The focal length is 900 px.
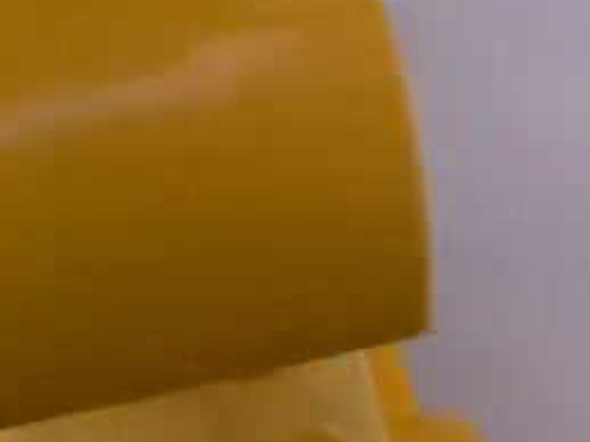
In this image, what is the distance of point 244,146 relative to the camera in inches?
2.00

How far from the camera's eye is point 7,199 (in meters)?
0.048

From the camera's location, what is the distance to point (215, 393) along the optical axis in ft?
0.246

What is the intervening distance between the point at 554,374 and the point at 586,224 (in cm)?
2.9

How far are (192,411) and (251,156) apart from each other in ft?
0.101

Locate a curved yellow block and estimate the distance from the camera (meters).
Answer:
(112,142), 0.049 meters

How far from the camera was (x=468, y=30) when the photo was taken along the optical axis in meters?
0.177

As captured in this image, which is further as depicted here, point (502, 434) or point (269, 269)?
point (502, 434)

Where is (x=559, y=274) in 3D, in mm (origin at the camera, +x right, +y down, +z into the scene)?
(38, 8, 136)

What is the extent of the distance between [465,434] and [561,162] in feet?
0.266

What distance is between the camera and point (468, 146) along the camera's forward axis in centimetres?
15.4

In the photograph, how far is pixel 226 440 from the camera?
0.072m

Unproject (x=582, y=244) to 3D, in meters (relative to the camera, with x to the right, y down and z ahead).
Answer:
(0.043, 0.004, 0.140)

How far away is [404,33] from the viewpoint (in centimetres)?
17.6

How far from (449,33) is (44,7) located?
0.135 m

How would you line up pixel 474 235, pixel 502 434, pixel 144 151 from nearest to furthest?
pixel 144 151 < pixel 502 434 < pixel 474 235

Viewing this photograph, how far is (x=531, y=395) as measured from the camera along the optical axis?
12.2 centimetres

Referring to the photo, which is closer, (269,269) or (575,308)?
(269,269)
